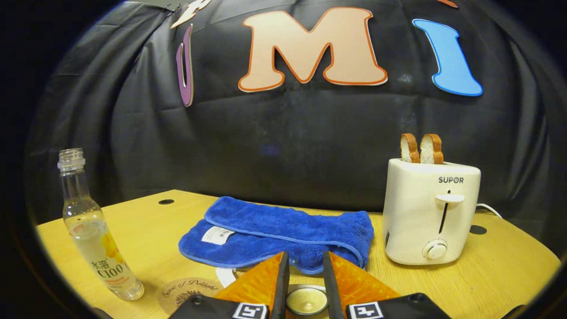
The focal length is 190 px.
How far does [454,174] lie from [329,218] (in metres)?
0.227

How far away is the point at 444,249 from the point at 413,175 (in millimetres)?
128

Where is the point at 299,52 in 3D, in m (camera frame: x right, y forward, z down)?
(0.030, 0.410, -0.310)

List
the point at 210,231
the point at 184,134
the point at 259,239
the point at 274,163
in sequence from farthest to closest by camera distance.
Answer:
the point at 184,134, the point at 274,163, the point at 210,231, the point at 259,239

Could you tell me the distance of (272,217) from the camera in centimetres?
35.6

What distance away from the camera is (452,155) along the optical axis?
0.320 meters

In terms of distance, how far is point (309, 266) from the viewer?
0.698 feet

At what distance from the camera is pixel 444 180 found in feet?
0.535

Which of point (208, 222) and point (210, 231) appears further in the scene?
point (208, 222)

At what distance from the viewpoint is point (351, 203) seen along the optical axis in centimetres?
44.5

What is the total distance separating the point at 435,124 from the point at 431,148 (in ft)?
0.485

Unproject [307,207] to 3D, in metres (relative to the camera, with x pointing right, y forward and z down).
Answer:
(0.064, 0.496, 0.150)

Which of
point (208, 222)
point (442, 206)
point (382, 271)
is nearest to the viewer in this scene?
point (442, 206)

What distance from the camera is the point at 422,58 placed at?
0.313 metres

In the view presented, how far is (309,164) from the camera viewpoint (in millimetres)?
462

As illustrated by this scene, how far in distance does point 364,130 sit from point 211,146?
0.443m

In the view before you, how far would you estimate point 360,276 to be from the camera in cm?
8.7

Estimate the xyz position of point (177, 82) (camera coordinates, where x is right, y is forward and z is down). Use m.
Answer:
(-0.430, 0.603, -0.348)

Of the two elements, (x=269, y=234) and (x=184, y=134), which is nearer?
(x=269, y=234)

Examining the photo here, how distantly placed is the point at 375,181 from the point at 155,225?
0.569 metres

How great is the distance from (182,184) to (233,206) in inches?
14.34

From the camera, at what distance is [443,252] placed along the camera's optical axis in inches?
6.00

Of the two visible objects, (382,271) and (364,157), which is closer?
(382,271)
